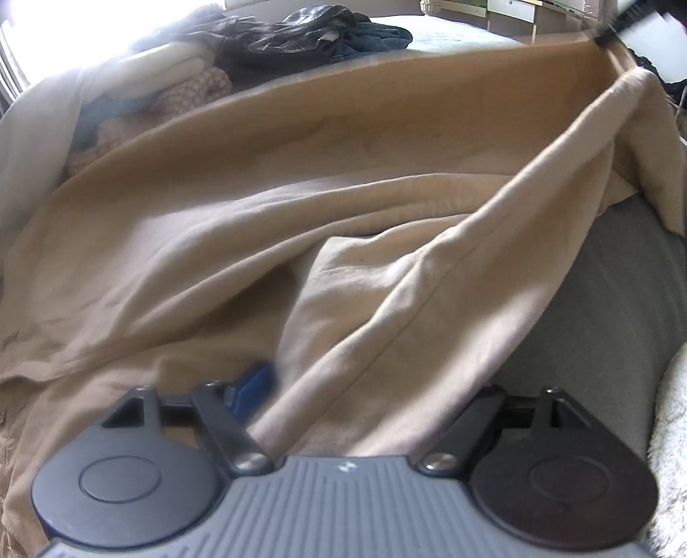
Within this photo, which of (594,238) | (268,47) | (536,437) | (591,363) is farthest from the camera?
(268,47)

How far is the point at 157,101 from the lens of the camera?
280mm

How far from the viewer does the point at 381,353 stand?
11.6 cm

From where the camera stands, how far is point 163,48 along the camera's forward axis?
256mm

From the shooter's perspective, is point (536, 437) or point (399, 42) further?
point (399, 42)

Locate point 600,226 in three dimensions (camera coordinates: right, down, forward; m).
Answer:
(0.205, -0.057, 0.191)

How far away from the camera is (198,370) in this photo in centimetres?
14.4

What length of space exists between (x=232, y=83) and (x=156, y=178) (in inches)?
7.48

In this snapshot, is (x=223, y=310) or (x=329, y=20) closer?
(x=223, y=310)

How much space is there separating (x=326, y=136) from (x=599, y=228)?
225 millimetres

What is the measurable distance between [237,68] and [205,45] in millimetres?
57

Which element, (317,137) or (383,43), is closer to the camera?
(317,137)

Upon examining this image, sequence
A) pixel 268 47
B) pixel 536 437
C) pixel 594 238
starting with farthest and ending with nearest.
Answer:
pixel 268 47, pixel 594 238, pixel 536 437

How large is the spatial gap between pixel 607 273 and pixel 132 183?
385 millimetres

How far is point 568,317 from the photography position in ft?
0.514

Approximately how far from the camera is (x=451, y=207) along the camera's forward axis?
0.607 ft

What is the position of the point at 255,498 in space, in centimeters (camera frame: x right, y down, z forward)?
(-1.5, 3.6, 5.0)

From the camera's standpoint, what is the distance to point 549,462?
5.2 centimetres

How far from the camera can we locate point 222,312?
158mm

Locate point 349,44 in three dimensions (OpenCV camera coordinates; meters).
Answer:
(0.013, -0.353, 0.350)

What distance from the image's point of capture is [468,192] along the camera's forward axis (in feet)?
0.606

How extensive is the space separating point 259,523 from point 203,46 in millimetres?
450

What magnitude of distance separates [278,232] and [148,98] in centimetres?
28.8
